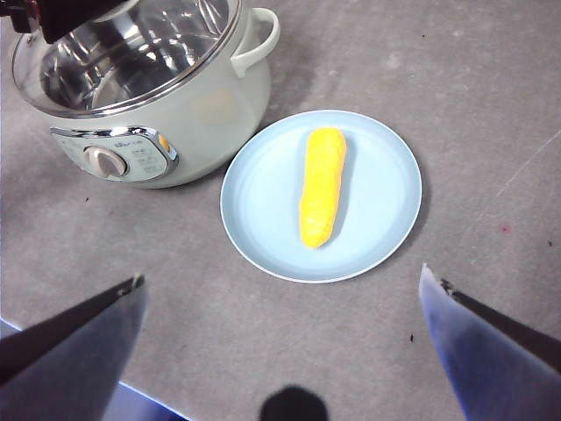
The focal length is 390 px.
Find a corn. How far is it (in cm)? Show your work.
Location: (323, 186)
Edges: (303, 185), (340, 190)
Apparent span = sqrt((340 - 303)^2 + (190 - 185)^2) = 37 px
Real span: about 3.6 cm
Depth = focal length * real span / apparent span = 390 * 3.6 / 37 = 37.9 cm
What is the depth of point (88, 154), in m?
0.373
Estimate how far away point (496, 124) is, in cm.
41.3
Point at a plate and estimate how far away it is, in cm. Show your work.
Location: (264, 202)
Edges: (224, 224), (419, 168)
Apparent span = sqrt((419 - 224)^2 + (224 - 168)^2) = 203 px
Real span: about 19.9 cm
Depth = focal length * real span / apparent span = 390 * 19.9 / 203 = 38.2 cm
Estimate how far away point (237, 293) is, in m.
0.378
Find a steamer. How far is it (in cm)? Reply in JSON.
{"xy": [220, 105], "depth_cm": 37.7}
